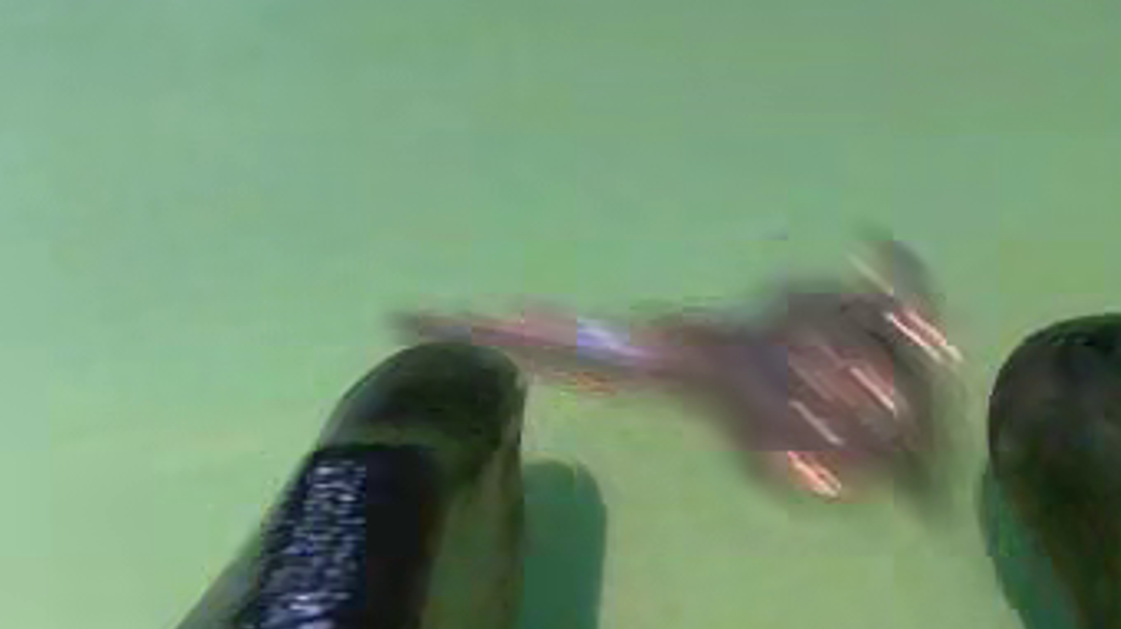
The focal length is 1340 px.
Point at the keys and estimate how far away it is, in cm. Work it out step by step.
Position in the image: (733, 360)
Endpoints: (402, 339), (952, 375)
Size in the image = √((952 - 402)² + (375 - 339)²) = 551 px
Real size ≈ 5.6 cm
Distance from the camera = focal length × real size / size in the image = 1340 × 5.6 / 551 = 13.6 cm
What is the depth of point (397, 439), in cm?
8.1
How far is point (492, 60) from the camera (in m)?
0.17
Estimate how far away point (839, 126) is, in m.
0.16
